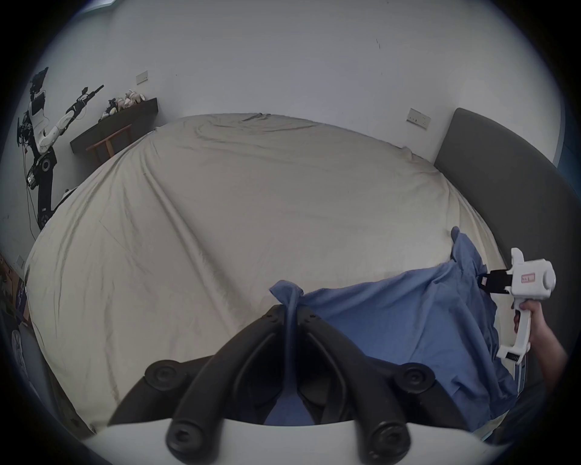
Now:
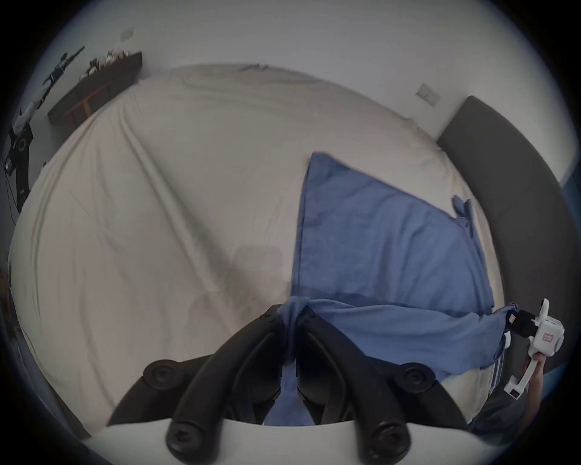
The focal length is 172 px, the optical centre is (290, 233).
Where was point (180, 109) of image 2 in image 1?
[201, 161]
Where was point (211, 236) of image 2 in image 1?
[228, 257]
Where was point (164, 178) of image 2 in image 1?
[192, 216]
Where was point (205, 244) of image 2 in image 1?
[224, 262]
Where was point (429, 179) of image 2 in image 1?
[422, 201]
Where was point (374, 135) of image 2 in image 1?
[366, 170]
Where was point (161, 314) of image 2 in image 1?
[186, 310]
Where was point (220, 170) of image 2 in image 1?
[235, 211]
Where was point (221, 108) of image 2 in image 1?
[234, 161]
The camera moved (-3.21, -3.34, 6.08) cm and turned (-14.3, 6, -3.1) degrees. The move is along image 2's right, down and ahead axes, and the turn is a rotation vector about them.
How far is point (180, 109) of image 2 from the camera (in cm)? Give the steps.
Same point in image 1: (201, 161)
Lens distortion: too large to triangulate
Depth by eye ≈ 29.8 cm
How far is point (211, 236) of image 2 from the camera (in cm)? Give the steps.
Same point in image 1: (228, 257)
Lens distortion: too large to triangulate
Depth by eye ≈ 17.8 cm
